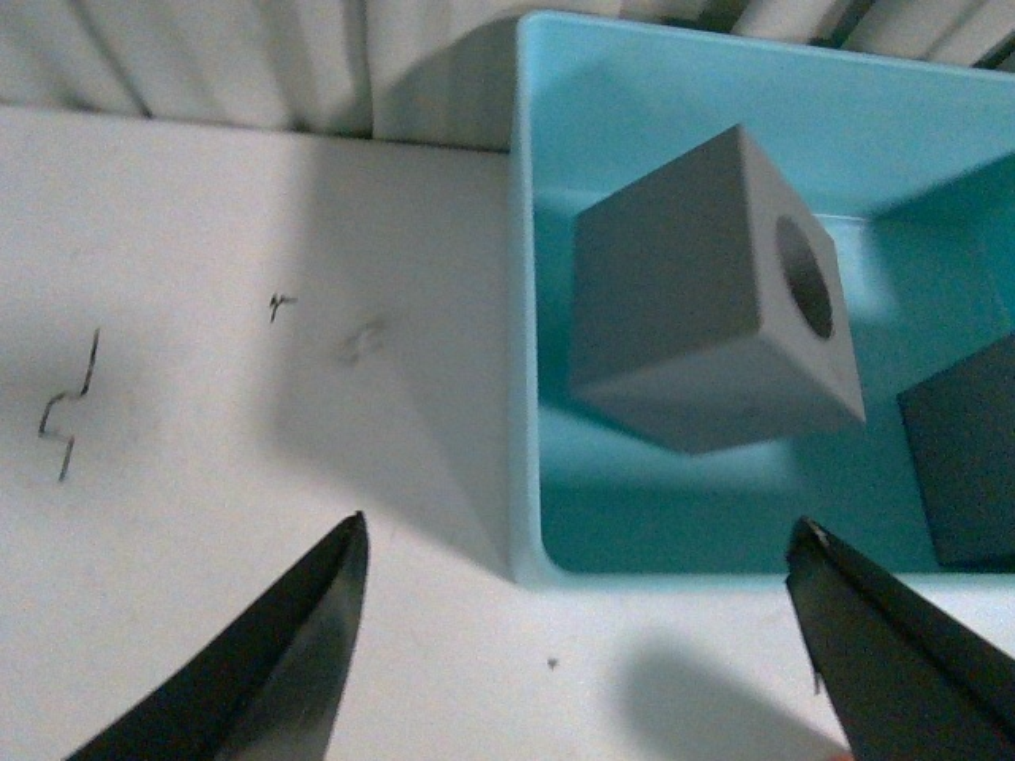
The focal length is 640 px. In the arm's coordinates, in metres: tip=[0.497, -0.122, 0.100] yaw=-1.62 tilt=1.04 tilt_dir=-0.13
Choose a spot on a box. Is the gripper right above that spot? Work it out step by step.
Box: pixel (885, 194)
Going straight down, the gripper lands at: (460, 654)
Error right in the image ≈ 0.236 m
Error up in the image ≈ 0.255 m
Image right, in the arm's axes = (cos(yaw), sin(yaw)) = (cos(-1.62), sin(-1.62)) = (-0.049, -0.999)
Image up, in the arm's axes = (-sin(yaw), cos(yaw)) = (0.999, -0.049)
Move = error right × image right + error up × image up = 0.236 × (-0.049, -0.999) + 0.255 × (0.999, -0.049) = (0.243, -0.248) m
Goal = tip + move = (0.497, -0.122) + (0.243, -0.248) = (0.740, -0.370) m
Distance to move = √(0.243² + (-0.248)²) = 0.347 m
Lined up (within 0.02 m)? 0.347 ≥ 0.02, so no
